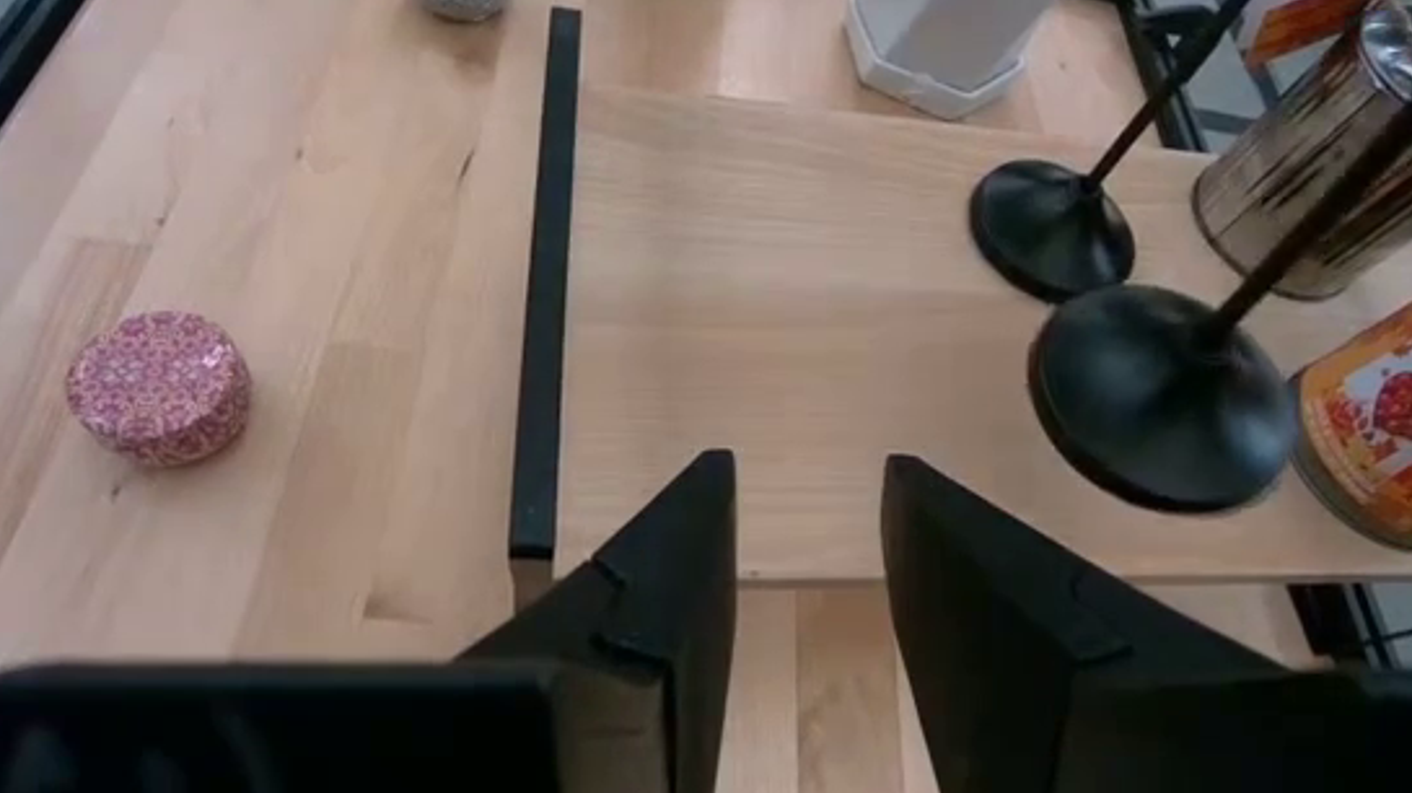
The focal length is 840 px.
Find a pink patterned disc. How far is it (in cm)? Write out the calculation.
Pixel: (159, 377)
Endpoints: (107, 332), (221, 445)
Span in the image = √((221 − 107)² + (445 − 332)²) = 161 px
Physical span ≈ 6.5 cm
Distance = focal length × physical span / span in the image = 840 × 6.5 / 161 = 33.9 cm
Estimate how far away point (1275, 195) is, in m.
0.342
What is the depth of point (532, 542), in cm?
20.1
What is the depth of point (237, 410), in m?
0.357
